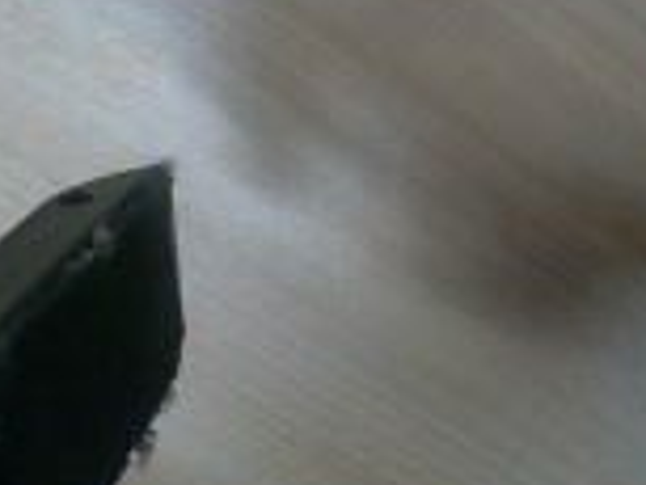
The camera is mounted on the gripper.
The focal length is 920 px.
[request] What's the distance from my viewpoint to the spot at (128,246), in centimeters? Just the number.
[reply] 9.1
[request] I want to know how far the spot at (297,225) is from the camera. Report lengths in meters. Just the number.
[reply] 0.129
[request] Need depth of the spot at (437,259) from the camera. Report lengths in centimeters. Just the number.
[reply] 12.8
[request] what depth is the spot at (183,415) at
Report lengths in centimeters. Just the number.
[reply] 14.5
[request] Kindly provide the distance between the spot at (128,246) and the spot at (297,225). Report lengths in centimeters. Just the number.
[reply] 4.1
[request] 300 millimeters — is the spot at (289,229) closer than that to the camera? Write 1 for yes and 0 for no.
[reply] 1
